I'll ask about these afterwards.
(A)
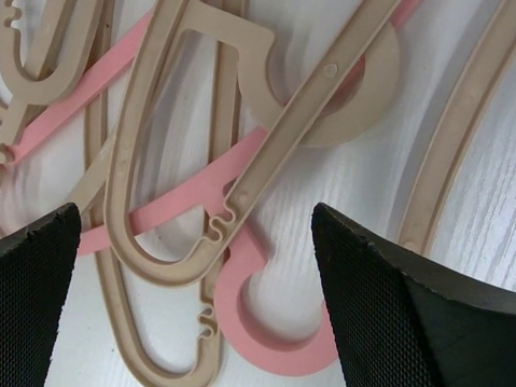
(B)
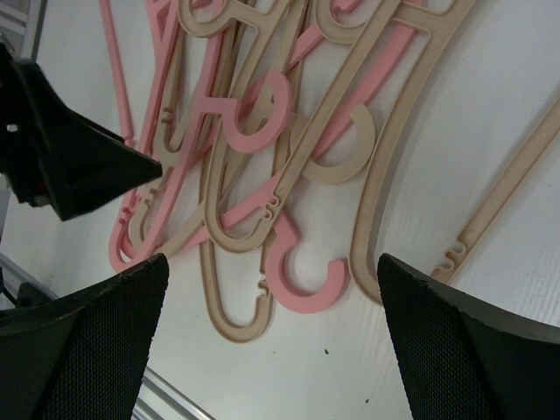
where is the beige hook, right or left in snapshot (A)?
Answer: right
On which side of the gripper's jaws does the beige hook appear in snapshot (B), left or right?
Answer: right
